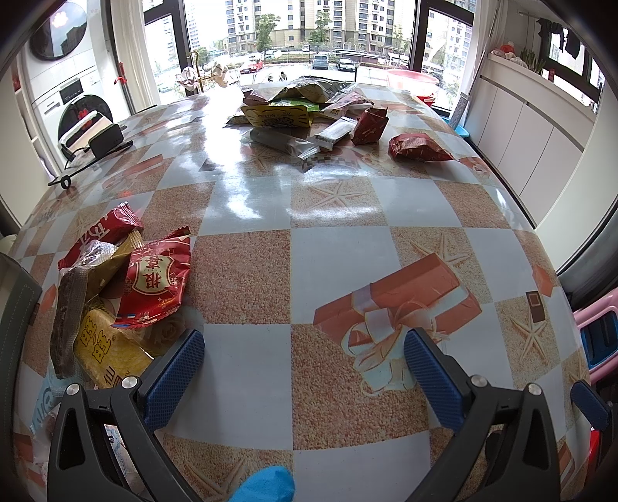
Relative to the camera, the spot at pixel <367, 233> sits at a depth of 6in.
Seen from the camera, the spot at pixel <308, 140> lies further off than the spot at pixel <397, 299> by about 3in.
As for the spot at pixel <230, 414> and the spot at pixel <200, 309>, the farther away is the spot at pixel <200, 309>.
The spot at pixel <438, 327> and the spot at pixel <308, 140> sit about 7in from each other.
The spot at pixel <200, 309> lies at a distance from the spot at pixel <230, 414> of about 2in.
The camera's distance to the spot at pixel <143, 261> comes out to 4in.
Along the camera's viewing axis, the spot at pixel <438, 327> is 4in out.
